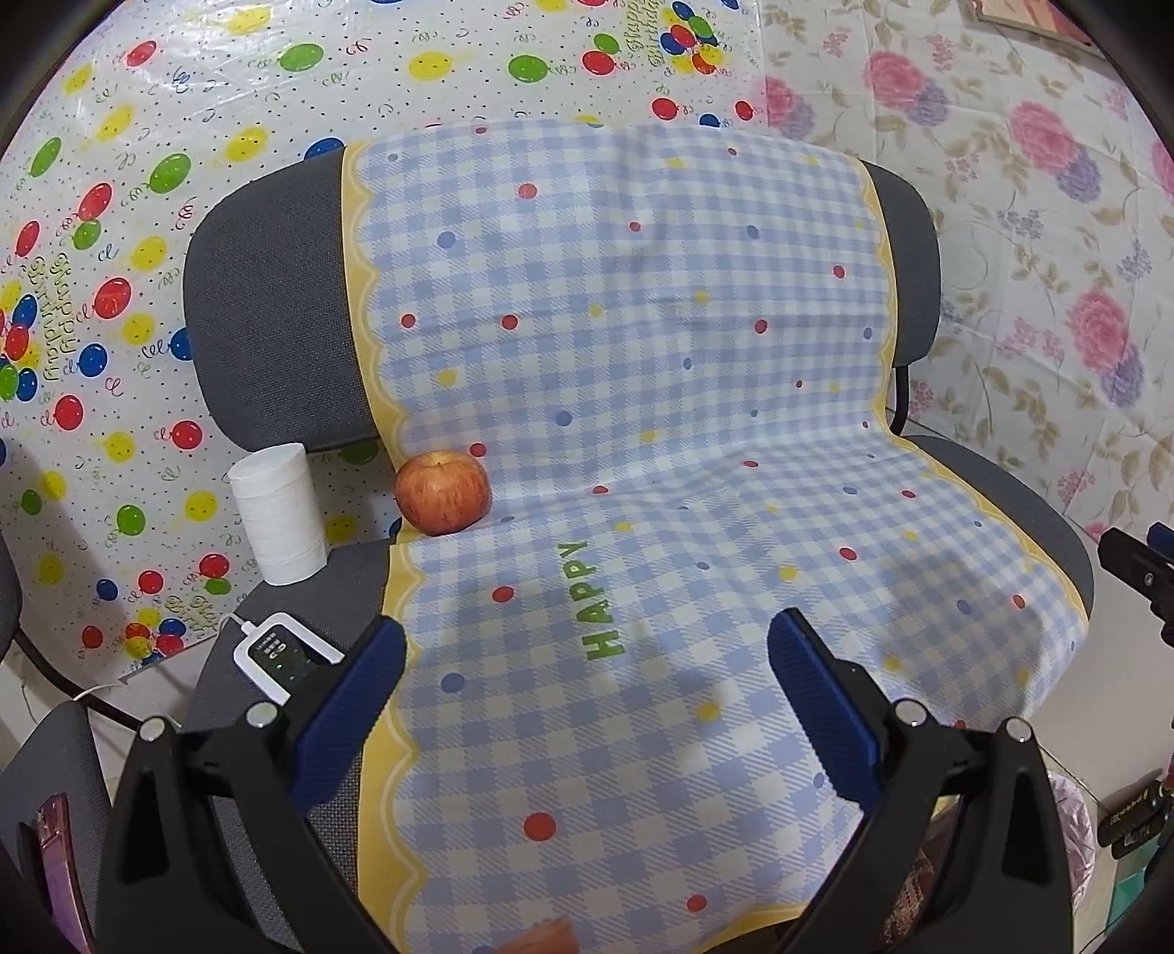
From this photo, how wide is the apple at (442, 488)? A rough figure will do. 3 inches
